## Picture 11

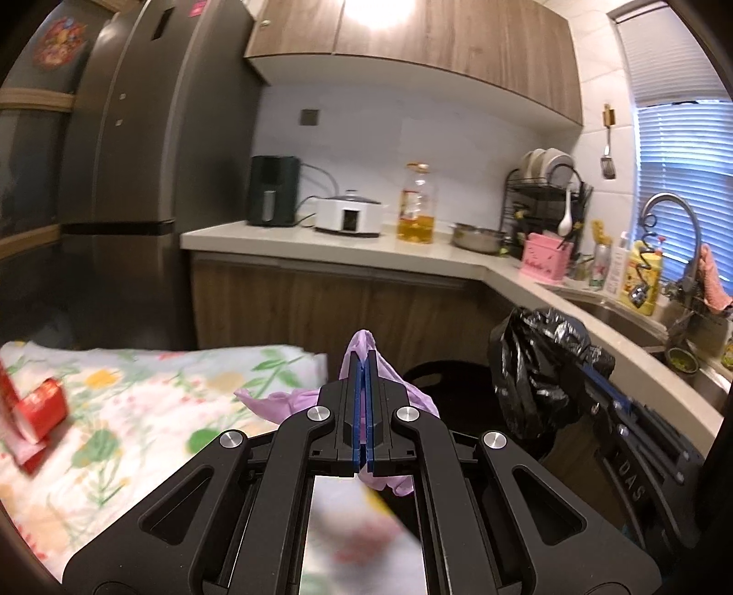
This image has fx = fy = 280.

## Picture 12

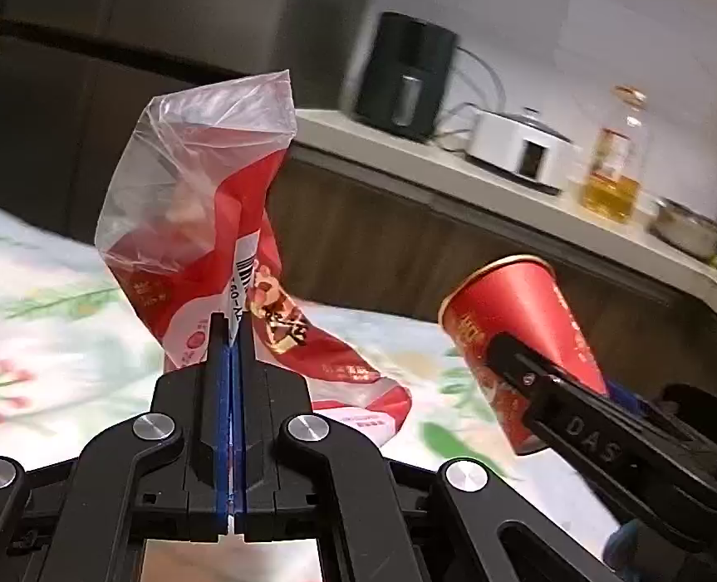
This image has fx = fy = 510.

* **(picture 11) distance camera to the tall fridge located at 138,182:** 57.6 centimetres.
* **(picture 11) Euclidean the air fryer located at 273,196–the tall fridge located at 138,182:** 53.4 centimetres.
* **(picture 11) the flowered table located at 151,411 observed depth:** 26.7 centimetres.
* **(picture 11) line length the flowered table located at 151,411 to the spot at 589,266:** 133.4 centimetres.
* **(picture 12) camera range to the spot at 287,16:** 78.4 centimetres.
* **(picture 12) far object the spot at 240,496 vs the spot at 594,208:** The spot at 594,208.
